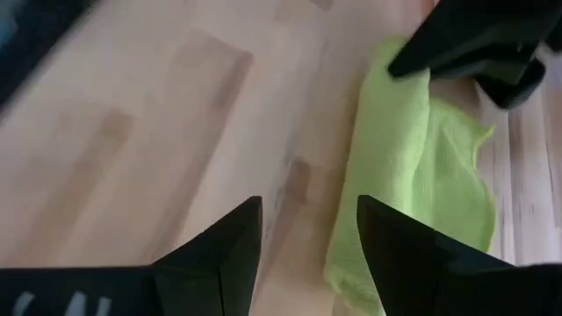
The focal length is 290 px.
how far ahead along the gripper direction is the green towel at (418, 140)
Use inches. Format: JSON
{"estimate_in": 2.4}
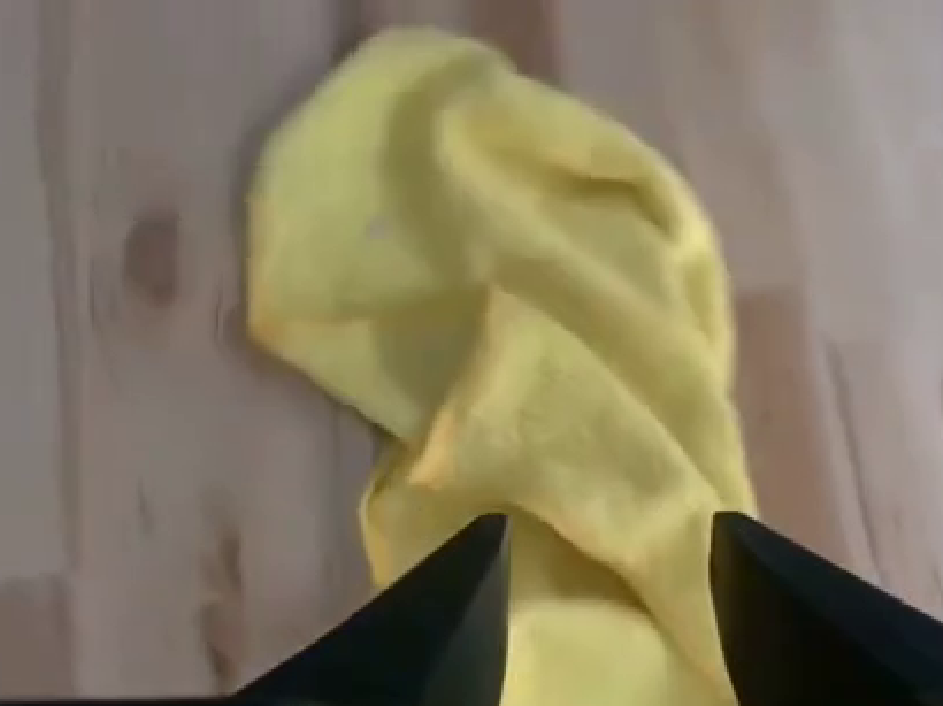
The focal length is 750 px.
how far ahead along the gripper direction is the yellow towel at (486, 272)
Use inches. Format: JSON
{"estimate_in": 6.9}
